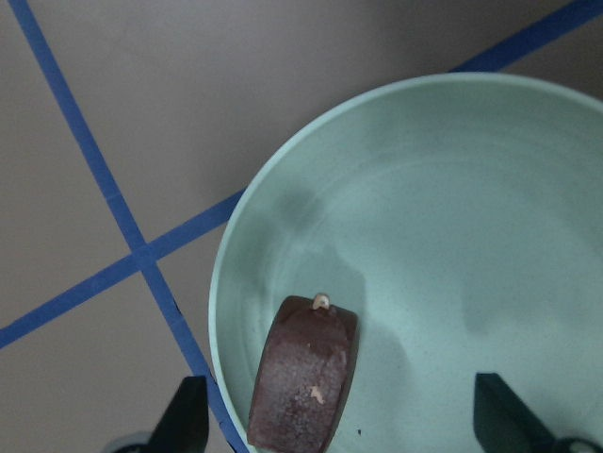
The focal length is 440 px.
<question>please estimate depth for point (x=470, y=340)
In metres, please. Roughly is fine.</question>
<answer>Around 0.19 m</answer>
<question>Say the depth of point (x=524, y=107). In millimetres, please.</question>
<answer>Around 161 mm</answer>
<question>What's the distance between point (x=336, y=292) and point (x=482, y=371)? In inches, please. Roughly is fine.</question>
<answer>Around 3 in</answer>
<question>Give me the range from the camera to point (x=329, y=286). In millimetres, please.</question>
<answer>Around 198 mm</answer>
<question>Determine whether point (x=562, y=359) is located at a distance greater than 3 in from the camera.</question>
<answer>Yes</answer>
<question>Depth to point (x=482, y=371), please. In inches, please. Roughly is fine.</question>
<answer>Around 7 in</answer>
